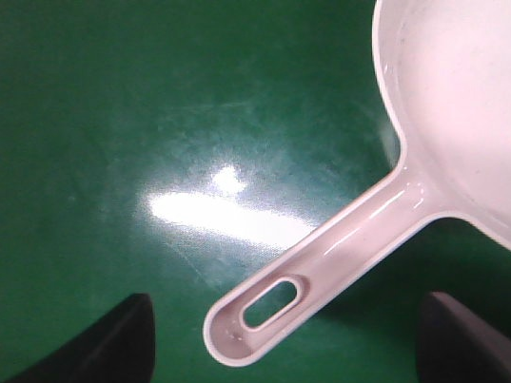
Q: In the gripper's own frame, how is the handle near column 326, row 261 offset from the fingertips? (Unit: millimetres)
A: right: 18, down: 29, forward: 88
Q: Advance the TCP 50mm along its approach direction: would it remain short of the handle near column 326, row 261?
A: yes
